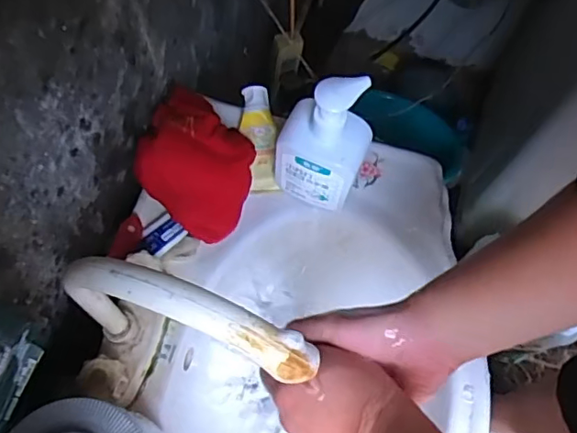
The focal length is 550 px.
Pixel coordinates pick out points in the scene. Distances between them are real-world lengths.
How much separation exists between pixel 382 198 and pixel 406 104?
904 millimetres

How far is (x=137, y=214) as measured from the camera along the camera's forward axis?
595 mm

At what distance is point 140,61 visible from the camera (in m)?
0.557

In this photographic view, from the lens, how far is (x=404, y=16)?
149.8cm

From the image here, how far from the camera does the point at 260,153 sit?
640mm

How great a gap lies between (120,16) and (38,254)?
0.718 ft

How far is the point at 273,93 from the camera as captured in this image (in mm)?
1125

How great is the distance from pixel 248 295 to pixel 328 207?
14.1cm

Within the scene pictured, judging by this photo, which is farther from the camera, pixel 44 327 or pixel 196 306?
pixel 44 327

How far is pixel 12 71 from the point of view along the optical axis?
368mm

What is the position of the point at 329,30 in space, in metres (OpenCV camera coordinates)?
(0.109, -0.492, 1.459)

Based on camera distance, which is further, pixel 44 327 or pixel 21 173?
pixel 44 327

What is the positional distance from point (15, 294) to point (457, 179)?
1283mm

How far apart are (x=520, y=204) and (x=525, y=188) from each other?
35 mm

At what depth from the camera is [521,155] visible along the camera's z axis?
105.8 cm

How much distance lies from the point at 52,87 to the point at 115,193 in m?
0.164

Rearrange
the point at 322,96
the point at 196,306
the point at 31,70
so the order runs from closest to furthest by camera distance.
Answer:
the point at 196,306 → the point at 31,70 → the point at 322,96

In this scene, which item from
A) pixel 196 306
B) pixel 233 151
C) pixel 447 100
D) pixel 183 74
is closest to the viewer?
pixel 196 306

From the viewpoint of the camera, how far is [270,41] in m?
1.048

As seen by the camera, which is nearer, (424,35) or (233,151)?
(233,151)

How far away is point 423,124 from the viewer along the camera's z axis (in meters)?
1.440

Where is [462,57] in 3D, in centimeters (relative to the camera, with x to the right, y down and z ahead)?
(51.2, -46.8, 161.8)

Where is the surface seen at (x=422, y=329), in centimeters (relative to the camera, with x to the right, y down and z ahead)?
(9.9, 8.4, 40.7)
